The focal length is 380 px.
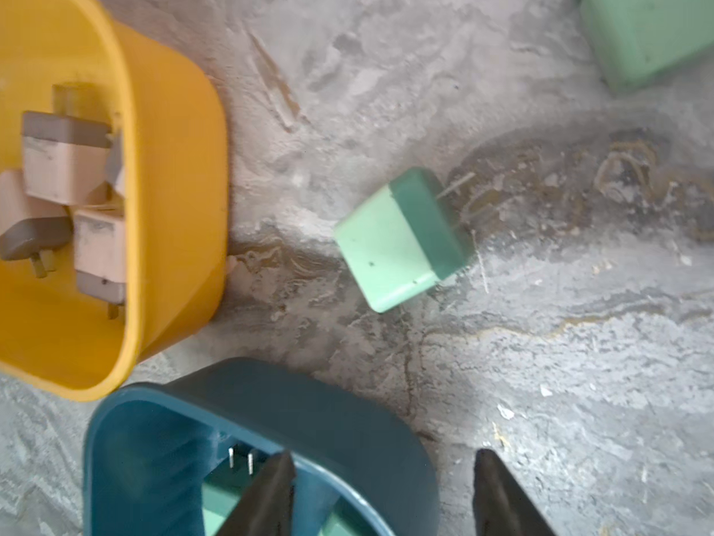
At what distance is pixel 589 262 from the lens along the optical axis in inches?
5.58

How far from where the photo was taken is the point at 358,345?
7.60 inches

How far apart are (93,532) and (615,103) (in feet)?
0.905

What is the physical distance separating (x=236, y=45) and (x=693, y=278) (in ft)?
0.726

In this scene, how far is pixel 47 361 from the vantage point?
208mm

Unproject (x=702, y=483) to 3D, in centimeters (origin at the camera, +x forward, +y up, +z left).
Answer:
(13.7, -7.6, -13.1)

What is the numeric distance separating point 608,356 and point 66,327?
28.0 cm

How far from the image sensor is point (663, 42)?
0.103m

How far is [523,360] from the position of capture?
0.521ft

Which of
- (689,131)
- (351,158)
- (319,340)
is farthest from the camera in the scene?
(319,340)

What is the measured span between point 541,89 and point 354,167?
3.30 inches

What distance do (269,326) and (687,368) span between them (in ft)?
0.619

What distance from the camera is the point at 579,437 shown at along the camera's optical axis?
0.154 metres

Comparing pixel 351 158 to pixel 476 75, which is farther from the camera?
pixel 351 158

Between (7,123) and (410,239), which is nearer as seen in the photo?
(410,239)

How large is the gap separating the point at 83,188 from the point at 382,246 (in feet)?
0.614

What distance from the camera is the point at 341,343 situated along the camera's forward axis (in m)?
0.197

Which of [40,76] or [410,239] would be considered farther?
[40,76]

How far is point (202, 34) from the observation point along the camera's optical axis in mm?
205

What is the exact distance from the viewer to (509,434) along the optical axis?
16.6cm

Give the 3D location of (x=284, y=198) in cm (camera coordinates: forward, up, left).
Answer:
(19.9, 3.3, 3.6)

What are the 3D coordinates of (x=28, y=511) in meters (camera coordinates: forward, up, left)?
(0.365, -0.197, 0.283)

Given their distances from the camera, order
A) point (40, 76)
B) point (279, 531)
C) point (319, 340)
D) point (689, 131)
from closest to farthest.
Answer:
point (279, 531) < point (689, 131) < point (319, 340) < point (40, 76)
